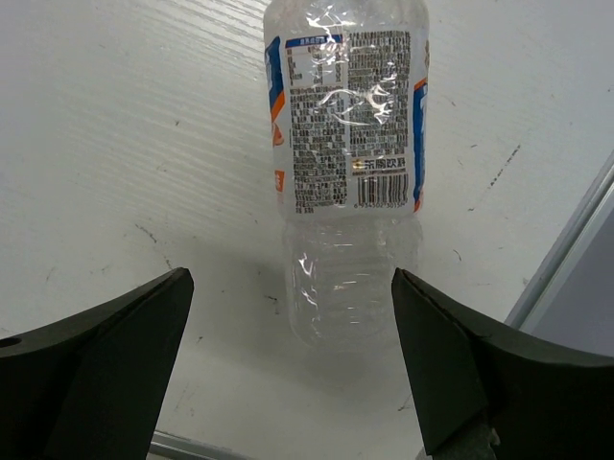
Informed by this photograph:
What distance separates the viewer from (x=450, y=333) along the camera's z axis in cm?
9.2

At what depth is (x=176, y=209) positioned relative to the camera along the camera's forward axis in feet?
0.710

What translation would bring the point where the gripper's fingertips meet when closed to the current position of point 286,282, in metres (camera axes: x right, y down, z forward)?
(-0.007, 0.012, 0.083)

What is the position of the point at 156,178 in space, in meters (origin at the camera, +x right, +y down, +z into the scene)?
(-0.085, -0.032, 0.211)

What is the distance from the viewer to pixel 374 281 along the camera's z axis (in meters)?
0.165

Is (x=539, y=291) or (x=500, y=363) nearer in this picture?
(x=500, y=363)

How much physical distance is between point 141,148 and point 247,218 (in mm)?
69

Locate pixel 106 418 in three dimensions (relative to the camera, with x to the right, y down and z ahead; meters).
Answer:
(-0.048, 0.043, 0.088)

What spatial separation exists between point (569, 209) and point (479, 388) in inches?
7.69

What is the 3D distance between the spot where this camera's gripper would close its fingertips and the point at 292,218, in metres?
0.025

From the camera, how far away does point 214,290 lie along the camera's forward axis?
233mm

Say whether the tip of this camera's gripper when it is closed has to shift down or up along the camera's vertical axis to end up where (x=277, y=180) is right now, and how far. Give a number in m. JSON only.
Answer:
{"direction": "up", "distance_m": 0.040}

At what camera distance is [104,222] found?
0.218m

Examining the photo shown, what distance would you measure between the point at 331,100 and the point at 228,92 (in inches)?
3.17

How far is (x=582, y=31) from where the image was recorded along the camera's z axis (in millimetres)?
192

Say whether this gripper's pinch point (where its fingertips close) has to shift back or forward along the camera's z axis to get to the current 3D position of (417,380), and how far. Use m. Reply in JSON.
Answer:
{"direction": "back", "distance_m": 0.032}

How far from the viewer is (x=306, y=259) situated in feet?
0.535

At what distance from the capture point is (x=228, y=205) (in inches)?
8.52

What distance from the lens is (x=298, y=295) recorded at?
0.170 metres

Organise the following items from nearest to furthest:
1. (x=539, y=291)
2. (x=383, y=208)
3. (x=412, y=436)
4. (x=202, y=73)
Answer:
(x=383, y=208)
(x=202, y=73)
(x=539, y=291)
(x=412, y=436)

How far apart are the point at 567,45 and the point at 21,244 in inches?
12.78

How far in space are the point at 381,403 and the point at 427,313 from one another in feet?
0.599

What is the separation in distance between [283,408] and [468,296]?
0.484ft

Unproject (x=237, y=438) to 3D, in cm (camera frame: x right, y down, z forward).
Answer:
(-5.1, 14.7, 27.1)

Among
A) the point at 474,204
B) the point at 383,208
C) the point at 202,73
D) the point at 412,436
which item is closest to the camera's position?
the point at 383,208

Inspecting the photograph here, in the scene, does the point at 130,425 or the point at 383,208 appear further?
the point at 383,208

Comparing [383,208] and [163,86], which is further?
[163,86]
